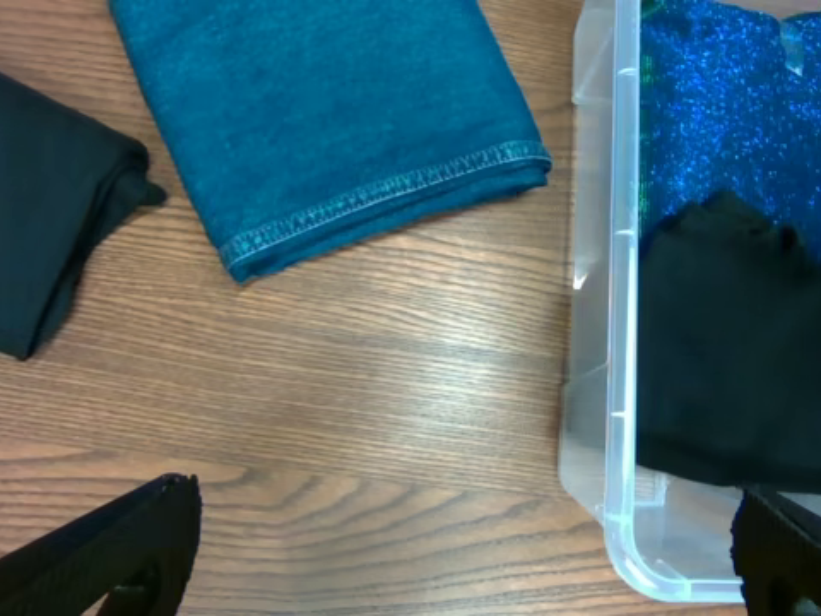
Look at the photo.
Input: to get to the blue denim cloth located at (342, 113), which way does the gripper go and how far on each axis
[mm] Use a full sentence.
Output: The hand-frame displacement from the fingertips to the blue denim cloth located at (342, 113) is 71 millimetres to the left, 32 millimetres up and 271 millimetres forward.
Input: need to line the fingers up with the sparkly blue-green cloth located at (763, 88), which way, left or right? Use a full sentence.
Output: From the hand's current position, the sparkly blue-green cloth located at (763, 88) is to the right.
Input: What's the vertical misalignment between the gripper heading and the black cloth located at (29, 173), seen in the wrist cam? [mm] Use a full sentence.
Output: In the end effector frame, the vertical misalignment between the approach axis and the black cloth located at (29, 173) is 5 millimetres up.
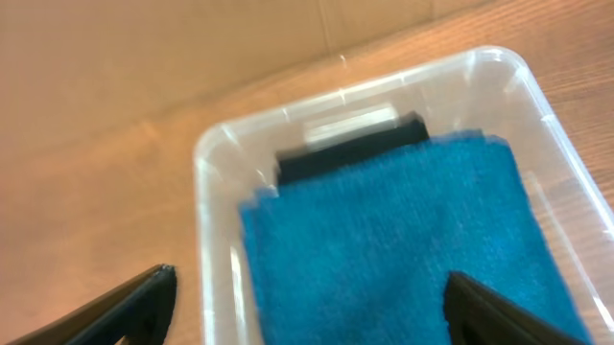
Input: need to line the fingers up with the blue denim cloth located at (363, 234), which way, left or right? Use a full sentence.
Output: From the hand's current position, the blue denim cloth located at (363, 234) is to the right.
